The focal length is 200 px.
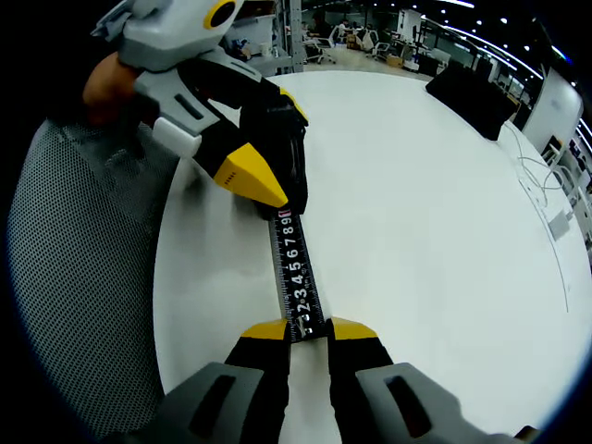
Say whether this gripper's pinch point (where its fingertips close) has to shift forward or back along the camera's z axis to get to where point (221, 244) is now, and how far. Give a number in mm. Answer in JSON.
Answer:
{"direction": "forward", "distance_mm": 34}

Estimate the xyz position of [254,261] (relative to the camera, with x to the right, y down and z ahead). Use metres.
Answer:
(-0.039, 0.027, 0.151)

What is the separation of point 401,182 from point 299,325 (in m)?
0.170

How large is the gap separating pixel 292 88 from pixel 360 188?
0.291 meters

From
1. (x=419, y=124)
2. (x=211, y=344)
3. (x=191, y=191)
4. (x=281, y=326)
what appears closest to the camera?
(x=281, y=326)

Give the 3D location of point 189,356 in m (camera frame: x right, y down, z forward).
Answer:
(-0.090, 0.102, 0.111)

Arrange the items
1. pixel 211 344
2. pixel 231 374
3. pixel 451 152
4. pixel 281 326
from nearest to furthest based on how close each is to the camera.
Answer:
pixel 231 374 < pixel 281 326 < pixel 211 344 < pixel 451 152

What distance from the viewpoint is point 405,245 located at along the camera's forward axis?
0.499ft

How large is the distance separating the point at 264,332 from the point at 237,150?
0.329 ft

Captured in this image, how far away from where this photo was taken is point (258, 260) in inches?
5.95

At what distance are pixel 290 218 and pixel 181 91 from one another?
12.6cm

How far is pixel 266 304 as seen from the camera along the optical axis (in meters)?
0.134

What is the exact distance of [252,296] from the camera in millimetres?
137

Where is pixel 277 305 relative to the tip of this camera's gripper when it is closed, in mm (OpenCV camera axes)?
(-23, -6, 8)

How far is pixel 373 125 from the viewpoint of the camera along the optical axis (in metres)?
0.243

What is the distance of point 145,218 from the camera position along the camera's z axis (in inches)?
6.62

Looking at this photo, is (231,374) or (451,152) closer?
(231,374)

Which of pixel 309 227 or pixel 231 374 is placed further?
pixel 309 227

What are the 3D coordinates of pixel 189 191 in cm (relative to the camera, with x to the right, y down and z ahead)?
(-13.0, -4.2, 19.4)

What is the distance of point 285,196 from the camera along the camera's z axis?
129 mm

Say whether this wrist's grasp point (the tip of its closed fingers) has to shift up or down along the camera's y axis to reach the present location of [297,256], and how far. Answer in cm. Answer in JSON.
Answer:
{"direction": "up", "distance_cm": 4.1}

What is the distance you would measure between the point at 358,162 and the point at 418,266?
126mm

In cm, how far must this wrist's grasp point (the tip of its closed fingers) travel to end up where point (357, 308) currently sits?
3.5

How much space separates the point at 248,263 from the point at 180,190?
13.2 centimetres

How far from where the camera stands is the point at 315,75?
1.219 ft

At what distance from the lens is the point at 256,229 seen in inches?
6.50

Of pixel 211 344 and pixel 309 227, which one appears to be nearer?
pixel 211 344
